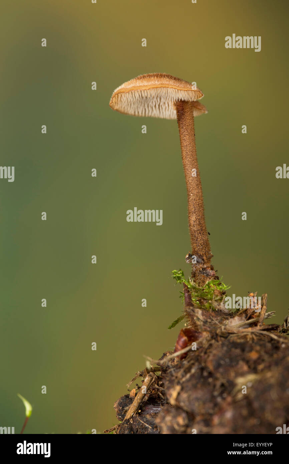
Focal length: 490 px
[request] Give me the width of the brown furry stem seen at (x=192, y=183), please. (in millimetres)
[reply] 3 mm
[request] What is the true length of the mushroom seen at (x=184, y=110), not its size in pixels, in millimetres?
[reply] 46 mm
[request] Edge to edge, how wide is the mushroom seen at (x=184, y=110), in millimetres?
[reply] 20 mm
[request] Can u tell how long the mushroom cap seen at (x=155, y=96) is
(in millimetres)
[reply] 19 mm
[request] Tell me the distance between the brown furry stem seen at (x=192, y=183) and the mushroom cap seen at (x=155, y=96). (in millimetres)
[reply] 21 mm
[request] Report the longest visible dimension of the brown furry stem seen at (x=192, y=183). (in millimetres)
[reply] 36 mm
